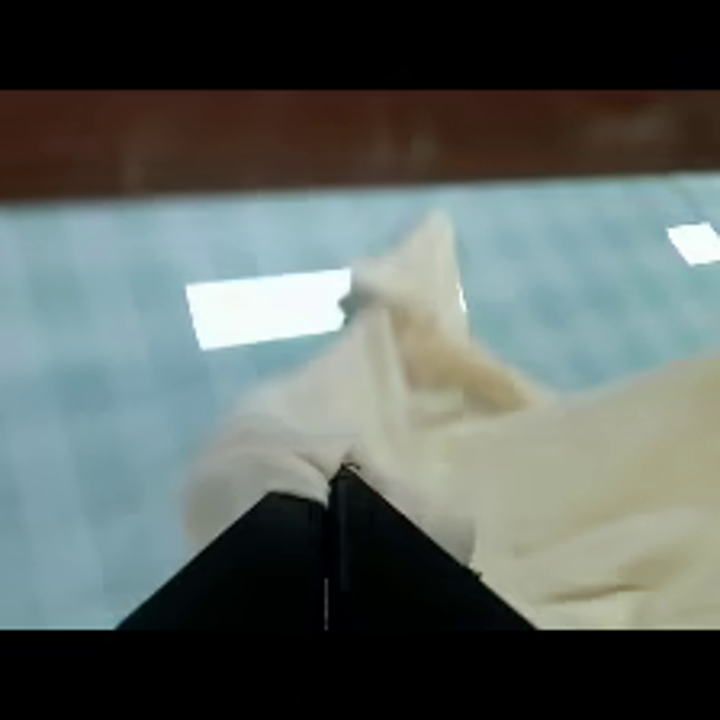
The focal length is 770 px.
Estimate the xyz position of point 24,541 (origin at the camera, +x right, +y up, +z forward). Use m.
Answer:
(-0.202, -0.110, 0.500)

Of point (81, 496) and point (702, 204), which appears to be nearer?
point (81, 496)

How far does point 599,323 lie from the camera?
794 millimetres

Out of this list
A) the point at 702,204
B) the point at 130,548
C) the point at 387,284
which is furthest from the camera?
the point at 702,204

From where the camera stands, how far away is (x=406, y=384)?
2.130 feet

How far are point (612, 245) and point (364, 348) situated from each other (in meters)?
0.39

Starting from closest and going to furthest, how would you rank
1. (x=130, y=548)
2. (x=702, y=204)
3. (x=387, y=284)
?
1. (x=130, y=548)
2. (x=387, y=284)
3. (x=702, y=204)

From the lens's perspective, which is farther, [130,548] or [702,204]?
[702,204]

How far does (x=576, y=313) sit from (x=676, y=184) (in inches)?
13.53

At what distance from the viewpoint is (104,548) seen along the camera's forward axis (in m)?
0.51

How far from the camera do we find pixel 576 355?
0.76m

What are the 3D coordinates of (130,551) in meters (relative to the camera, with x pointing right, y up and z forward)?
(-0.138, -0.120, 0.519)

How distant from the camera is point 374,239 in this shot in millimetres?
746

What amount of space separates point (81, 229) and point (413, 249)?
1.014 ft

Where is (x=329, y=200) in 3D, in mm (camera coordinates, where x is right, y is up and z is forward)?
(-6, 168, 754)

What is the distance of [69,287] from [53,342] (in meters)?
0.05

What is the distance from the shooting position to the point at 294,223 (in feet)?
2.36

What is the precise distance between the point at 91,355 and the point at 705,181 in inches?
33.54

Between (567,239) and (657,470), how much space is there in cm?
30.3

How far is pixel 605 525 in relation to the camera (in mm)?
627

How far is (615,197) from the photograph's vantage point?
93.8cm

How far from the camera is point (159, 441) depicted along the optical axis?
22.24 inches
